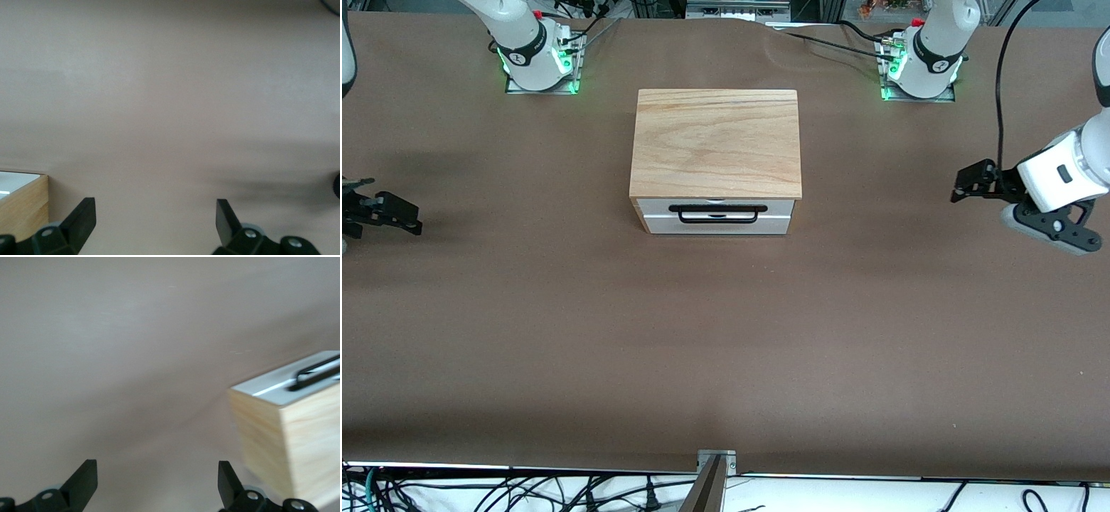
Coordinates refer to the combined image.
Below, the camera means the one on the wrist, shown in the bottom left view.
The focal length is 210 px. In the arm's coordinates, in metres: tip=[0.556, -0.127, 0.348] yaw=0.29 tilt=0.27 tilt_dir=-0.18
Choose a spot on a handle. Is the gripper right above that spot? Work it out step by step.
Handle: pixel (318, 369)
Going straight down, the gripper lands at: (132, 383)
Gap right in the image ≈ 0.393 m
Gap up in the image ≈ 0.032 m
Image right, in the arm's axes = (cos(yaw), sin(yaw)) = (cos(0.29), sin(0.29)) = (0.958, 0.286)
Image up, in the arm's axes = (-sin(yaw), cos(yaw)) = (-0.286, 0.958)
Move = gap right × image right + gap up × image up = 0.393 × (0.958, 0.286) + 0.032 × (-0.286, 0.958) = (0.367, 0.143) m
New position = tip + move = (0.556, -0.127) + (0.367, 0.143) = (0.923, 0.016) m
Length of the move = √(0.367² + 0.143²) = 0.394 m
Lined up (within 0.02 m)? 0.394 ≥ 0.02, so no
